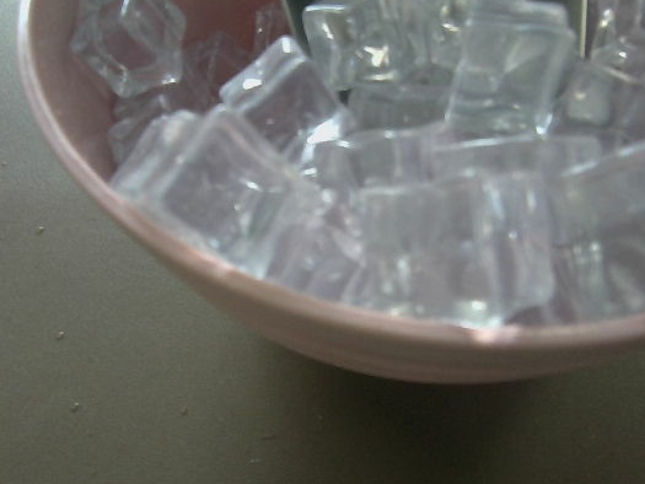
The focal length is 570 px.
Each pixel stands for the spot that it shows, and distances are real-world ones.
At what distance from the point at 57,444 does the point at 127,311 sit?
0.047 metres

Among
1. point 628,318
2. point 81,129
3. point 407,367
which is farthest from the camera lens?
point 81,129

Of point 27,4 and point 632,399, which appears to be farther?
point 632,399

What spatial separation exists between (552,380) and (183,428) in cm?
11.7

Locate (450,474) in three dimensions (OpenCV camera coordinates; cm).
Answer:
(3.8, 6.9, 16.6)

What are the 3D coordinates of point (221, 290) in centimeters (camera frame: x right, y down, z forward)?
(-1.6, 0.8, 9.2)

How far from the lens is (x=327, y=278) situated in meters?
0.113

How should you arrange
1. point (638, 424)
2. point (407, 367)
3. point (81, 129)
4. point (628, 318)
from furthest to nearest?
1. point (638, 424)
2. point (81, 129)
3. point (407, 367)
4. point (628, 318)

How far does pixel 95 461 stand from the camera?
172 millimetres

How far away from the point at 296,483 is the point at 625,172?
0.396 ft

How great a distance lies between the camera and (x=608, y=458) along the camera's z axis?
16.7cm

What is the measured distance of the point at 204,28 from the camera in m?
0.186

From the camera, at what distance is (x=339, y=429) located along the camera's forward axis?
6.86 inches

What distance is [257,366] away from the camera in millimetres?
186

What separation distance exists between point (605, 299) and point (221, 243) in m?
0.075

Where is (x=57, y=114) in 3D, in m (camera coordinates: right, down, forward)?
(-0.053, -0.026, 0.116)

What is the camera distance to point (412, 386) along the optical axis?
0.181 m

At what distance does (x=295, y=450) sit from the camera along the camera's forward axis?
171 mm

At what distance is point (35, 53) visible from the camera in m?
0.133

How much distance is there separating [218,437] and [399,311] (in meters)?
0.097

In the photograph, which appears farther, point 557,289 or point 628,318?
point 557,289

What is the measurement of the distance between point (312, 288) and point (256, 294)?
27 millimetres
